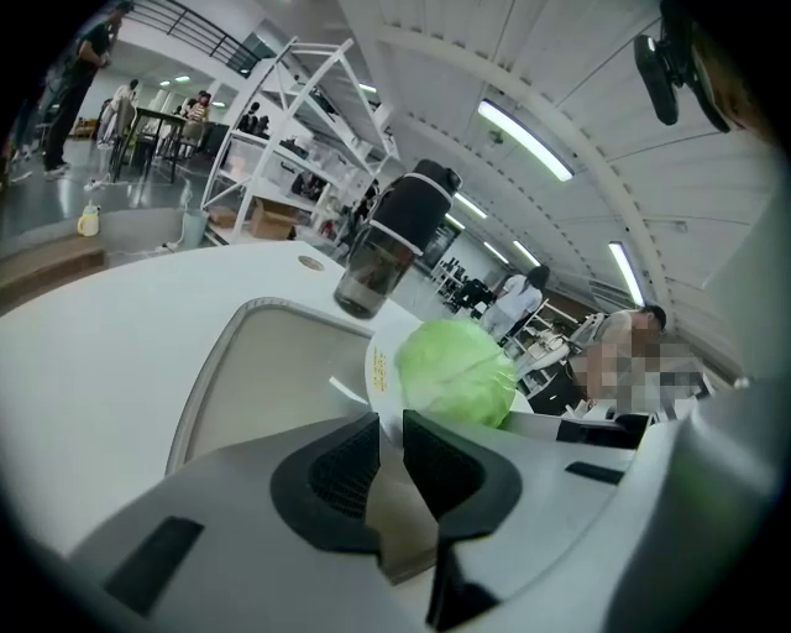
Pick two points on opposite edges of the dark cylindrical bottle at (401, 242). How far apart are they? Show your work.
Physical span ≈ 8.7 cm
Opposite edges: (368, 222), (421, 254)
Span in the image = √((421 − 368)² + (254 − 222)²) = 62 px
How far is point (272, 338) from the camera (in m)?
0.166
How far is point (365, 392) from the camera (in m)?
0.187
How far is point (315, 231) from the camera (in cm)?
274.6
